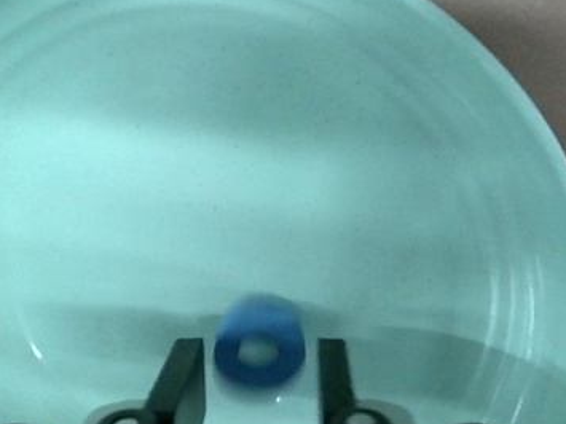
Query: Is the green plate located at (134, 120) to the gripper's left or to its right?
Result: left
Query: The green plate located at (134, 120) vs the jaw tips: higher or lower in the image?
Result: higher
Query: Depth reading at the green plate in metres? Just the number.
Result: 0.155
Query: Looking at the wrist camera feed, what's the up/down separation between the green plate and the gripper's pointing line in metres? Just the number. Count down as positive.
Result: -0.068
